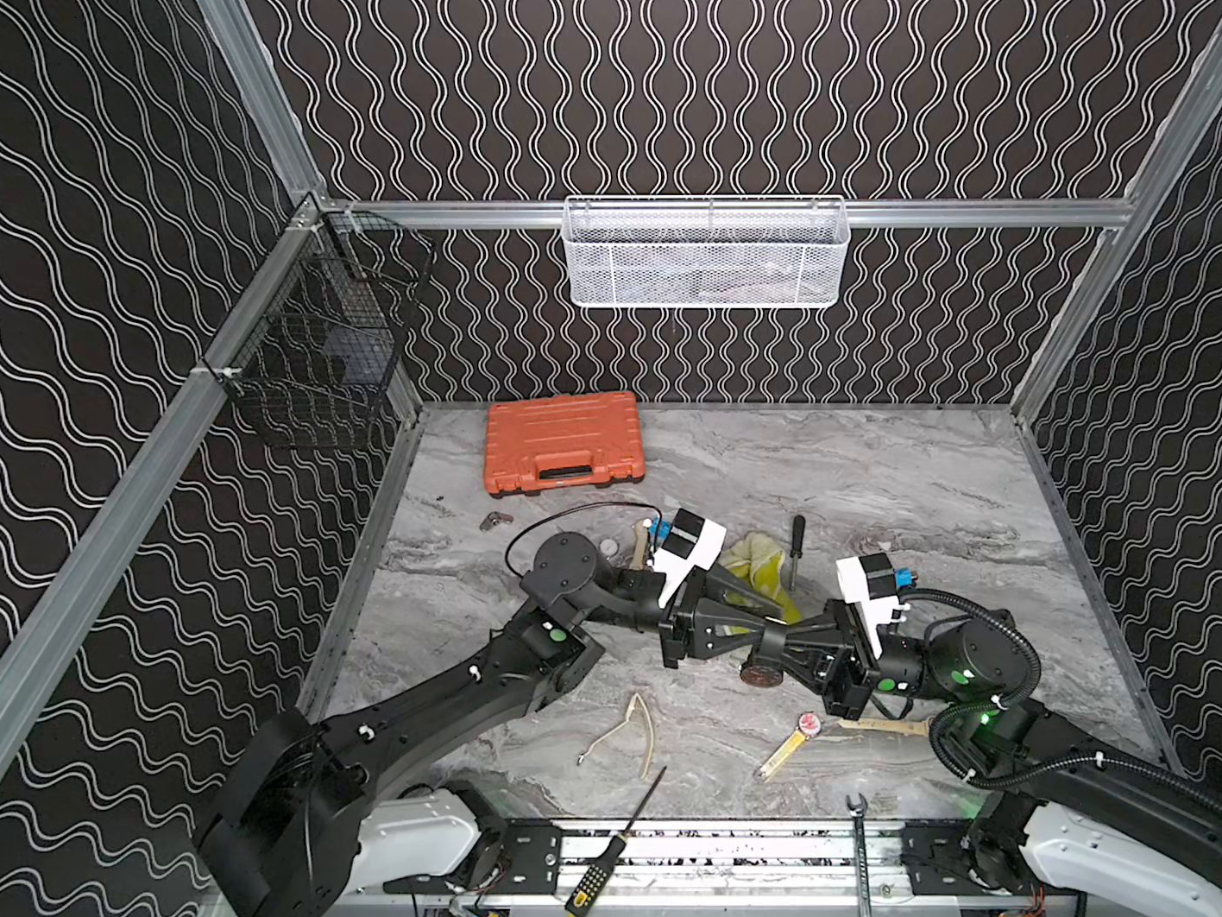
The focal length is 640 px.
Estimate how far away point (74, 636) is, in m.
0.541
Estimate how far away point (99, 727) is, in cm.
60.0
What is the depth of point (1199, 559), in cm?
82.7
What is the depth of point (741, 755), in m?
0.842
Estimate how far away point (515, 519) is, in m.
1.071
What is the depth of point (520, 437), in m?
1.129
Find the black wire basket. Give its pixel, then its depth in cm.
(311, 357), 96.0 cm
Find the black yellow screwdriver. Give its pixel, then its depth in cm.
(590, 888), 72.2 cm
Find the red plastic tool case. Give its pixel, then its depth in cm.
(593, 440), 112.7 cm
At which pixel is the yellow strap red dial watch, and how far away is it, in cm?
(809, 724), 85.7 cm
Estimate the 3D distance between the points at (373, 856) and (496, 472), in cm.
64.1
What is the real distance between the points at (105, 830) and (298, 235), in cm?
72.7
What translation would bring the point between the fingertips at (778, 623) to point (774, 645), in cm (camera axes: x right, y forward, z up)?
-0.7, -2.0, -1.5
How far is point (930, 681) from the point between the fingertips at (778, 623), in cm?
15.2
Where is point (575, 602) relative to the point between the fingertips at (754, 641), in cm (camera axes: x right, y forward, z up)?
-16.2, -3.8, 4.4
